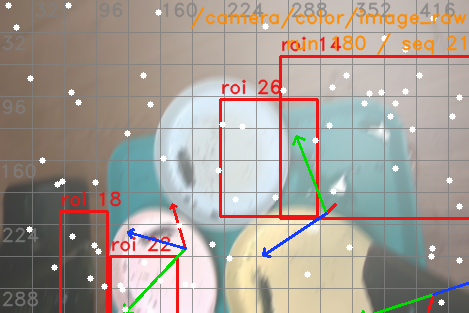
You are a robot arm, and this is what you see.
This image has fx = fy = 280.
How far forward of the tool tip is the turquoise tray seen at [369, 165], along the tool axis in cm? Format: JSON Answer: {"answer_cm": 20.1}
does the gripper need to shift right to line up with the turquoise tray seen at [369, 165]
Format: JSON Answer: {"answer": true}
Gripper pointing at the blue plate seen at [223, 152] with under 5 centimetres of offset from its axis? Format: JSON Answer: {"answer": false}
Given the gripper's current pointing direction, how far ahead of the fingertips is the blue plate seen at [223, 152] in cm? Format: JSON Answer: {"answer_cm": 26.3}
